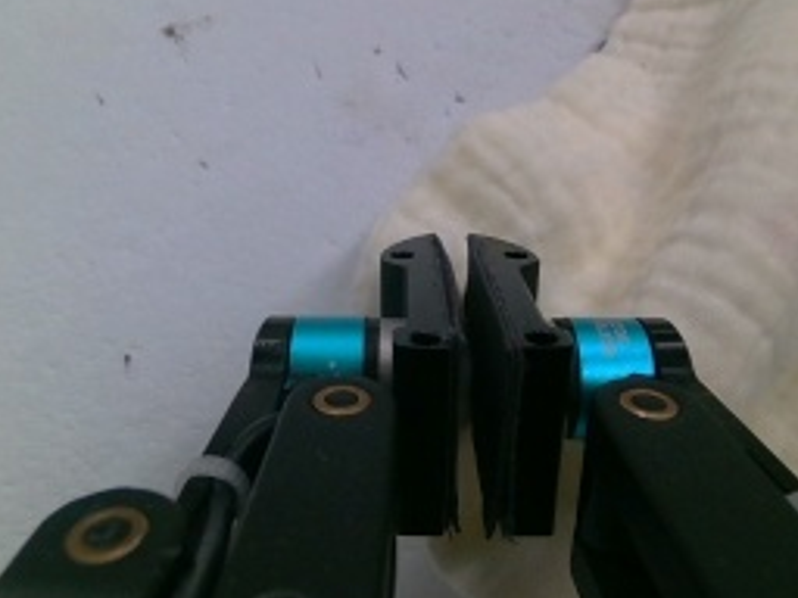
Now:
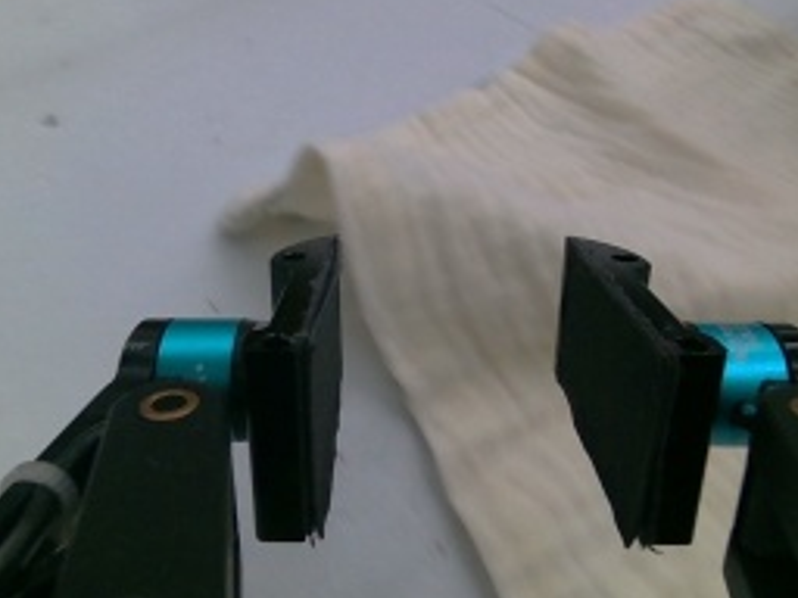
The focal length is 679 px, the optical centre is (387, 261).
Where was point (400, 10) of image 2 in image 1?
out of view
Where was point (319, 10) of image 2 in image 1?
out of view
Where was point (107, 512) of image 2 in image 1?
on the gripper
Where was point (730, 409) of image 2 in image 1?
on the gripper
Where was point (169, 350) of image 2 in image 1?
on the gripper
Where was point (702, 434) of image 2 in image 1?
on the gripper
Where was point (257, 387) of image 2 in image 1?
on the gripper
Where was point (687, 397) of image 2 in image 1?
on the gripper
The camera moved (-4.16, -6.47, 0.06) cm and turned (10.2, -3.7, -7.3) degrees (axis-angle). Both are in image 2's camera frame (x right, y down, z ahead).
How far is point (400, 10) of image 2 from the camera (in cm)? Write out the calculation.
Same point in image 1: out of view, so can't triangulate
Depth ≈ 30.4 cm
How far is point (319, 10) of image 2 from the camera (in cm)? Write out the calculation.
Same point in image 1: out of view, so can't triangulate
Depth ≈ 29.8 cm
